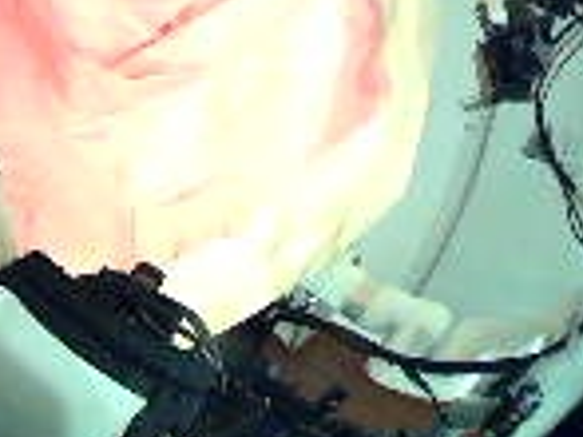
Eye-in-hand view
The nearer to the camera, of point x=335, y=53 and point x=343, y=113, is point x=335, y=53.
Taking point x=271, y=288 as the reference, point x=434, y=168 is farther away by 758mm.
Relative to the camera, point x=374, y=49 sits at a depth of 413mm.
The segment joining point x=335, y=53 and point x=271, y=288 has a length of 376mm.
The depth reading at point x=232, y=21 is 183mm.
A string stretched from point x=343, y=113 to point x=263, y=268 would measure 243mm.
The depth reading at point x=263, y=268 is 481mm.
